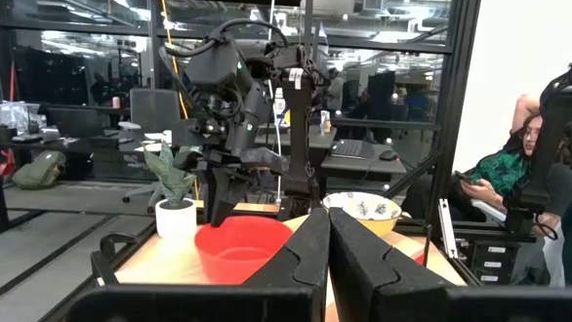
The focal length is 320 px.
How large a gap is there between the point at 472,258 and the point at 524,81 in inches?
77.68

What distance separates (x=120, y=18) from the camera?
365.4cm

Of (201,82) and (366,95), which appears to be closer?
(201,82)

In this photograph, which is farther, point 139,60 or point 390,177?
point 139,60

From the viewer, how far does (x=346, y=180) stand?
1.467m

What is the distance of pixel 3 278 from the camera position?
87.96 inches

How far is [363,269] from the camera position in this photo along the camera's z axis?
64 mm

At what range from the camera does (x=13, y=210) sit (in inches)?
131.15

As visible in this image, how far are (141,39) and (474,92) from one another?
11.372 feet

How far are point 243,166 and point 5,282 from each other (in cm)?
268.9

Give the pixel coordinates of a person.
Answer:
(512,164)

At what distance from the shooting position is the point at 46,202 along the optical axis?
355.8 centimetres

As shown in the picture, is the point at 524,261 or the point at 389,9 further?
the point at 389,9

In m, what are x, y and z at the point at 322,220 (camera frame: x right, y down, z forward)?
(0.011, 0.017, 0.092)

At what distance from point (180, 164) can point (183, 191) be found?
0.358m

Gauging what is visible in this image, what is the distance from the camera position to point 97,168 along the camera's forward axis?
4.145 metres

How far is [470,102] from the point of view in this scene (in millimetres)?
2333

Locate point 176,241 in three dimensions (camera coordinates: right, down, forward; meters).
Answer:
(-0.271, 0.199, 0.786)
